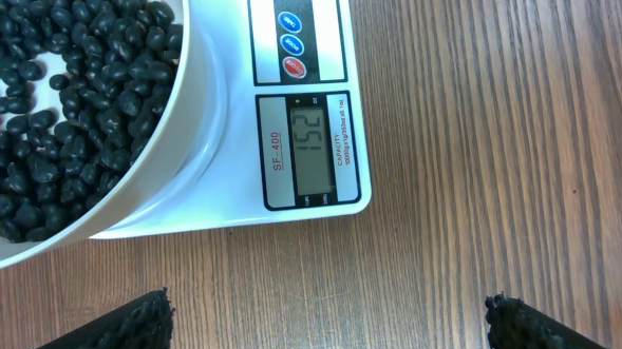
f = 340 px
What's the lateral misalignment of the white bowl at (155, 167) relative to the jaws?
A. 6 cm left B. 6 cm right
A. 6 cm left
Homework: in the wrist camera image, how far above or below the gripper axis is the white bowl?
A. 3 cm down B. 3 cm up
B. 3 cm up
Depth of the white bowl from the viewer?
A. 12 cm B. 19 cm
A. 12 cm
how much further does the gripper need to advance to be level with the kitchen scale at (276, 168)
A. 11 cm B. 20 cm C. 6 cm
A. 11 cm
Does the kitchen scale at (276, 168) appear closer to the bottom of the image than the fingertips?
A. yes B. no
B. no
